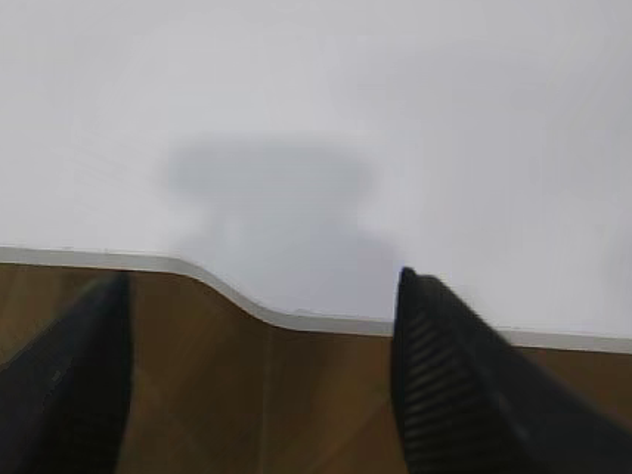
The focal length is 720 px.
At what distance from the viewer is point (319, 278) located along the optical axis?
0.336 m

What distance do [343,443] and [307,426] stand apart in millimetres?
59

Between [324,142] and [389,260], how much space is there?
7.3 centimetres

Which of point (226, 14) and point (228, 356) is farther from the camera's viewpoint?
point (228, 356)

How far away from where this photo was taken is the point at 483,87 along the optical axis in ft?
1.292

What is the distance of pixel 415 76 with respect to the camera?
39.6 centimetres

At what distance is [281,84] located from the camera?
390 millimetres

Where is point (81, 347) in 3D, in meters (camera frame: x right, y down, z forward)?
(-0.030, 0.014, 0.093)

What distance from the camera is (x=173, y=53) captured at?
39.8cm

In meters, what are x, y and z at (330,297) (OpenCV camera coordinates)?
(0.006, 0.027, 0.333)

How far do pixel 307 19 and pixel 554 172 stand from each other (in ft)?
0.526

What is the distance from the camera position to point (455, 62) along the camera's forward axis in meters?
0.402

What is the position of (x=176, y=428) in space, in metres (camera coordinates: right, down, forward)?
(-0.218, 0.297, 1.149)

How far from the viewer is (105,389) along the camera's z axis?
103 millimetres

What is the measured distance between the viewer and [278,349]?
121.6cm

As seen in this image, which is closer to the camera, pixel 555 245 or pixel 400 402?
pixel 400 402

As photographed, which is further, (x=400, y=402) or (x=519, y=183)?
(x=519, y=183)

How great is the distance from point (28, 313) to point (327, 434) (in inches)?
21.08

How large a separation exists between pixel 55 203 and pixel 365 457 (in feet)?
2.925

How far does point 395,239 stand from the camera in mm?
348

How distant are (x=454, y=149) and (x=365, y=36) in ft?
0.292

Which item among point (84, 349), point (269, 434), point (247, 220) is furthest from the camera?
point (269, 434)

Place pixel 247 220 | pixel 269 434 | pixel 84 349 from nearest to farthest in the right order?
pixel 84 349 < pixel 247 220 < pixel 269 434
